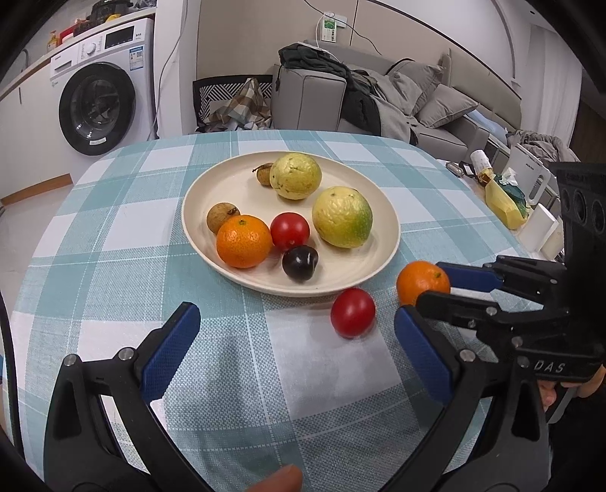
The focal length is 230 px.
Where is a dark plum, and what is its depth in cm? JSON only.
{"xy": [299, 262], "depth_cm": 15.7}
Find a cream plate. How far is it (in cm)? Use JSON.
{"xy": [212, 181], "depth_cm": 22.5}
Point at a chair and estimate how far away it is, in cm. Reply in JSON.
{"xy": [231, 101], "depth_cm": 124.7}
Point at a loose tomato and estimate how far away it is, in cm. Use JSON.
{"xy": [353, 312], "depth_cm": 13.2}
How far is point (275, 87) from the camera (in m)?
1.147
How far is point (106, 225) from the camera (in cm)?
18.6
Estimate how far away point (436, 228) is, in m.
0.248
